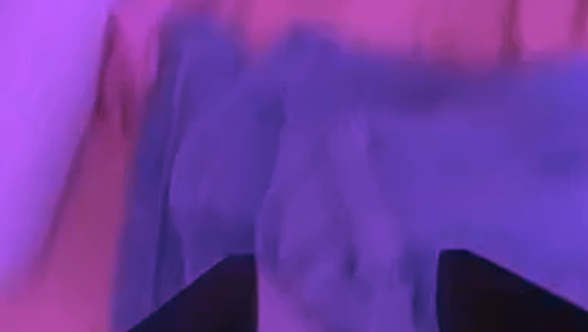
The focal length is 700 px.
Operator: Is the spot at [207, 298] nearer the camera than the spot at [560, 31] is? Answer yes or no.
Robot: Yes.
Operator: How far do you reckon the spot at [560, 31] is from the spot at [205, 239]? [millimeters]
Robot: My estimate is 212 millimetres.
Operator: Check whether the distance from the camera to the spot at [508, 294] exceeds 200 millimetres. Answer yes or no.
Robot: No.
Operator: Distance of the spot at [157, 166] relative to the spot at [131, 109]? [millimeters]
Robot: Looks like 30 millimetres.
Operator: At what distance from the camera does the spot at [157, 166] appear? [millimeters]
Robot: 327 millimetres.
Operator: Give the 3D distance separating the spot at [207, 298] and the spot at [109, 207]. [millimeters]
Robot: Around 246 millimetres.
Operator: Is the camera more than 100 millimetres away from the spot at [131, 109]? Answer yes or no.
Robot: Yes.
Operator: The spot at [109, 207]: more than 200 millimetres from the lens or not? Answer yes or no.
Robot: Yes.
